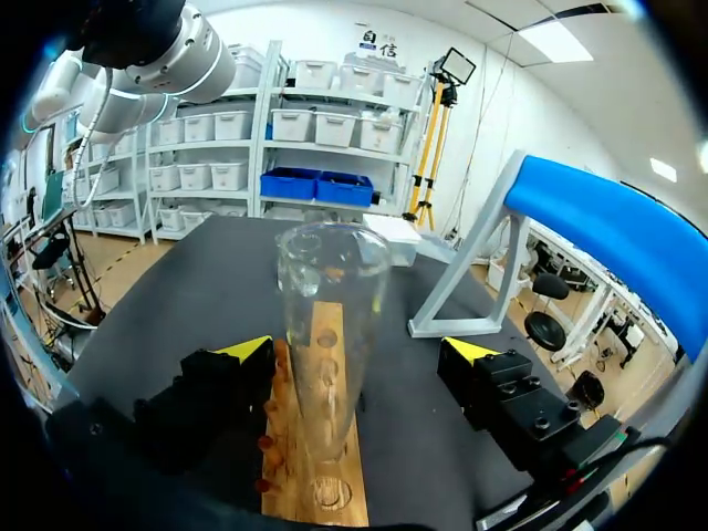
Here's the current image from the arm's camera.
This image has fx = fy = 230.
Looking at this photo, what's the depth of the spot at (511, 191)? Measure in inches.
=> Approx. 8.2 inches.
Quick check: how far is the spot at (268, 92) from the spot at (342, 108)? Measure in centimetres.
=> Approx. 69.4 centimetres.
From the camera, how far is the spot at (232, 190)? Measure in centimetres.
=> Approx. 163.2 centimetres.
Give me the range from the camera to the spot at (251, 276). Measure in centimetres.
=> Approx. 37.2 centimetres.
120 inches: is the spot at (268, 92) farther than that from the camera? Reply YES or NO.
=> NO.
